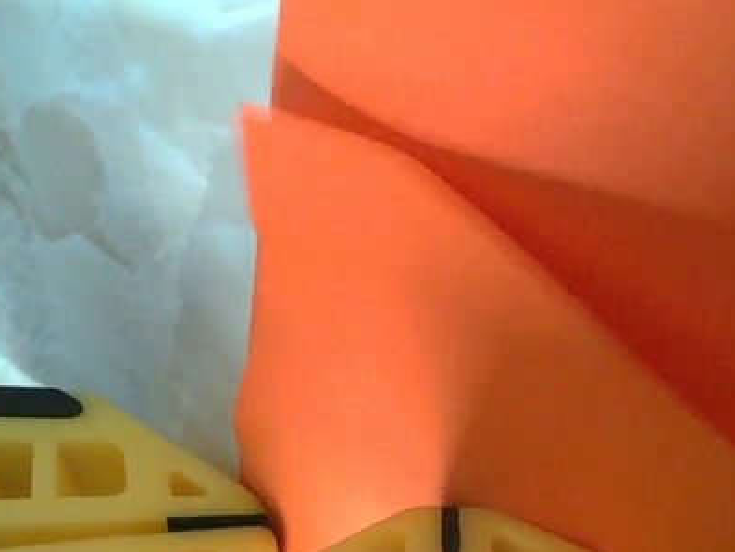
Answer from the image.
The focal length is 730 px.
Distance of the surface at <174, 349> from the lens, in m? 0.128
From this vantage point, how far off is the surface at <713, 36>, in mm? 54
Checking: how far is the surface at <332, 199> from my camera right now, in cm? 8.9
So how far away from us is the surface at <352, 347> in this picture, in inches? 3.8
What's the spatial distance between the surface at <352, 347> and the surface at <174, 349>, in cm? 4.5
